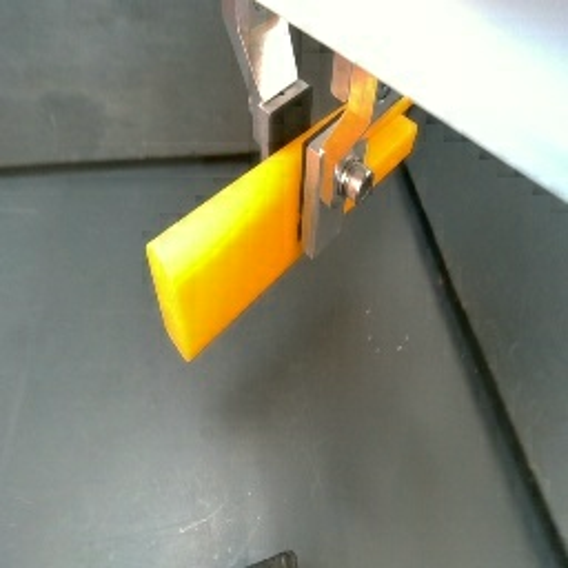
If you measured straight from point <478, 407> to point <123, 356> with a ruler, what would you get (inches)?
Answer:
7.7 inches
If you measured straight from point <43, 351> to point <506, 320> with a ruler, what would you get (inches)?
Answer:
10.0 inches
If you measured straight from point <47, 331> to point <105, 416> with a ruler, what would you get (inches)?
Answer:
2.2 inches
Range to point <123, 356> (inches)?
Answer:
7.6 inches
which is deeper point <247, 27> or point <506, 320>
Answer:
point <506, 320>
